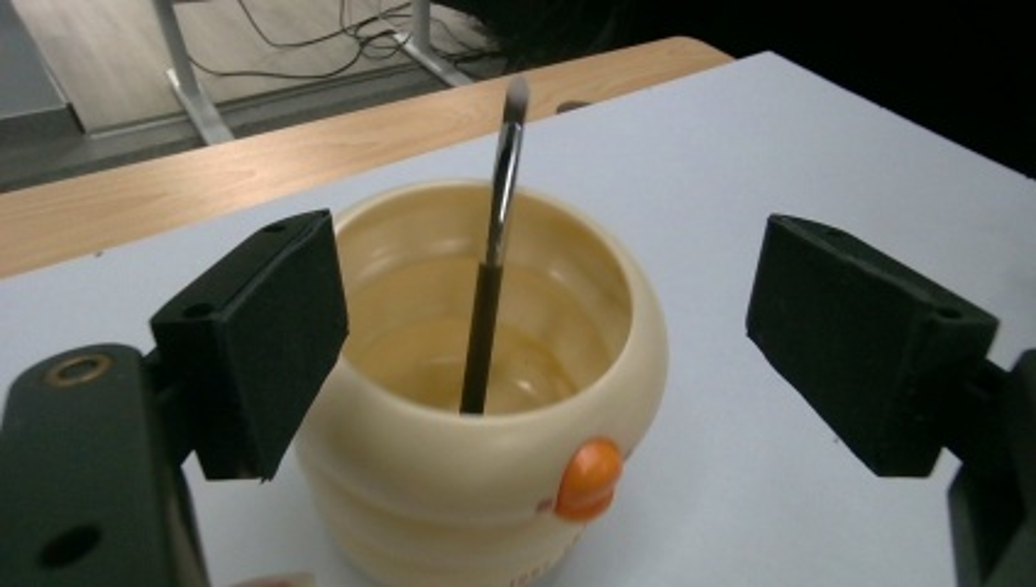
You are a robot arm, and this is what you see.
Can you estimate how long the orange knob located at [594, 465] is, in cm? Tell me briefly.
The actual length of the orange knob located at [594, 465] is close to 2 centimetres.

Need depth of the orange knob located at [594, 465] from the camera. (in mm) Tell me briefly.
The depth of the orange knob located at [594, 465] is 110 millimetres.

